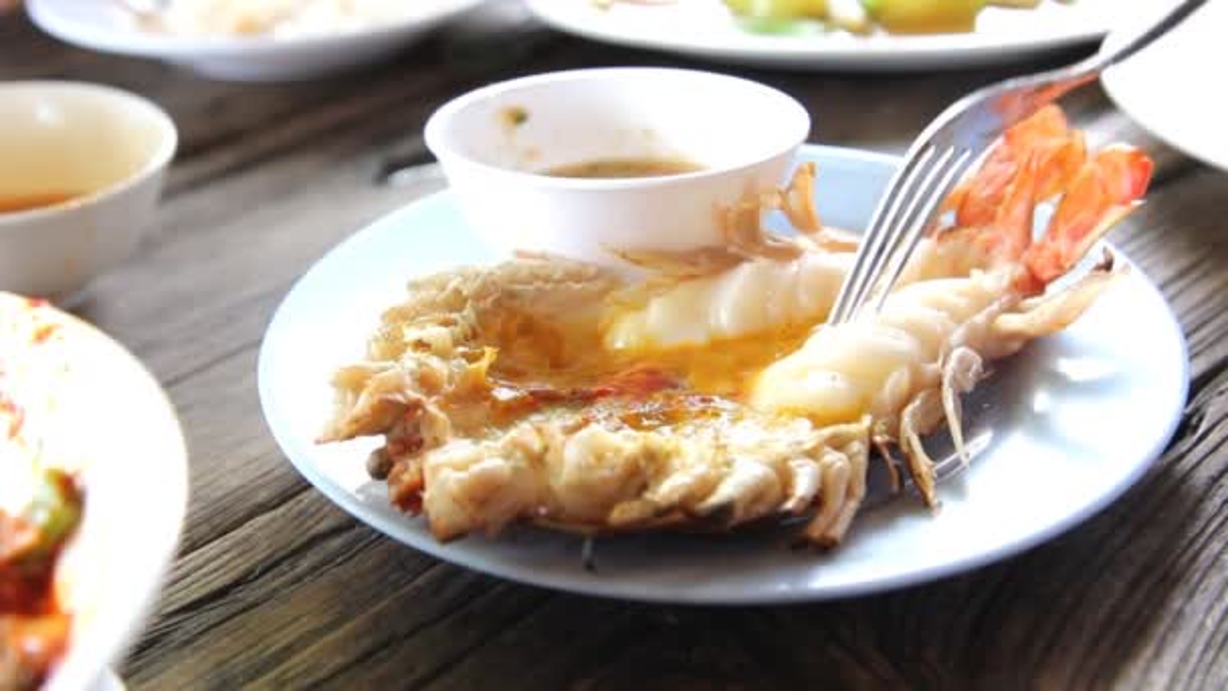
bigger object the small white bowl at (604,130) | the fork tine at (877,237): small white bowl
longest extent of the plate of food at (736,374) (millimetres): 218
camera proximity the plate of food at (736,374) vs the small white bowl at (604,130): plate of food
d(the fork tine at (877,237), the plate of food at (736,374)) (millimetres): 53
